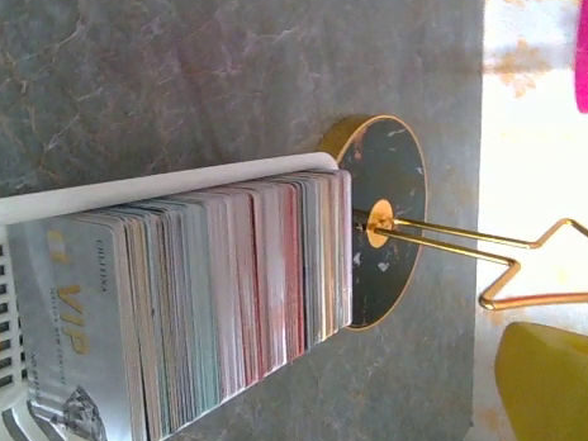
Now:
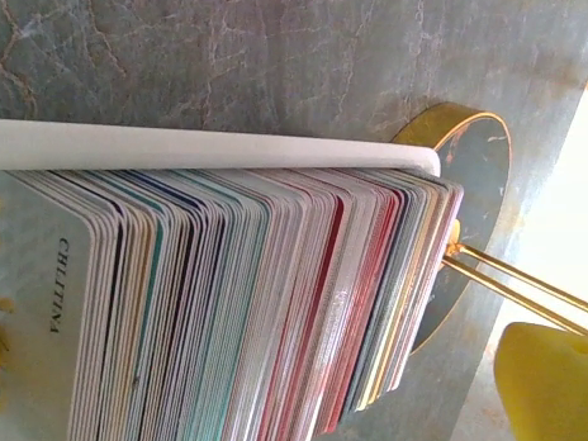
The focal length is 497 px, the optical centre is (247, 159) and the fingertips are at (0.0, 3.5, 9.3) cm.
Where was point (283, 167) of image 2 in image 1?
[216, 185]
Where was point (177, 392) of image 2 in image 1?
[180, 320]
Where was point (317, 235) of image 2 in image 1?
[242, 218]
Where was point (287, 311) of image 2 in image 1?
[236, 268]
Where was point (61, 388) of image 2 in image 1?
[114, 321]
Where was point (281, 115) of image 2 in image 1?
[220, 156]
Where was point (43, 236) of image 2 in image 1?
[88, 243]
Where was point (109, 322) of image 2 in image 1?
[131, 278]
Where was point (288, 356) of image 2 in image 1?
[247, 298]
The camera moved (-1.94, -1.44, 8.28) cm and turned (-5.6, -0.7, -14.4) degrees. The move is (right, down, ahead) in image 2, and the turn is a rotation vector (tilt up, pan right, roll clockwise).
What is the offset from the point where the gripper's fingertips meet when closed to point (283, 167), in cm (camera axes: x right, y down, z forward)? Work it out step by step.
Match in image 1: (216, 185)
Lens distortion: small
Without the rotation = (216, 185) rotated by (5.6, 0.7, 14.4) degrees = (223, 129)
Disparity in x = 223 - 283 = -60 px
Pixels from centre = 223 - 247 = -24 px
Depth = (focal length * move right - pixels from centre * move ahead) / disparity = (497 * (-1.94) - (-24) * 8.28) / (-60) = (-964.18 - (-198.72)) / (-60) = -765.46 / (-60) = 12.8 cm
Right of the camera = (x - centre x) * depth / focal length = (283 - 247) * 12.8 / 497 = 0.9 cm
Down from the camera = (y - centre y) * depth / focal length = (167 - 159) * 12.8 / 497 = 0.2 cm
From the fingertips = (right, down, depth) - fingertips = (0.9, 0.2, 12.8) - (0.0, 3.5, 9.3) = (0.9, -3.3, 3.5) cm
If I closed now, would that point be between the fingertips? no
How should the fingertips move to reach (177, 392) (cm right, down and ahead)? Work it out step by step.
Match in image 1: (180, 320)
Lens distortion: small
Without the rotation = (180, 320) rotated by (5.6, 0.7, 14.4) degrees = (157, 248)
Disparity in y = 248 - 392 = -144 px
Pixels from centre = 248 - 159 = 89 px
Depth = (focal length * move down - pixels from centre * move ahead) / disparity = (497 * (-1.44) - 89 * 8.28) / (-144) = (-715.68 - 736.92) / (-144) = -1452.6 / (-144) = 10.1 cm
Right of the camera = (x - centre x) * depth / focal length = (177 - 247) * 10.1 / 497 = -1.4 cm
Down from the camera = (y - centre y) * depth / focal length = (392 - 159) * 10.1 / 497 = 4.7 cm
From the fingertips = (right, down, depth) - fingertips = (-1.4, 4.7, 10.1) - (0.0, 3.5, 9.3) = (-1.4, 1.2, 0.8) cm
If I closed now, would that point be between the fingertips? maybe
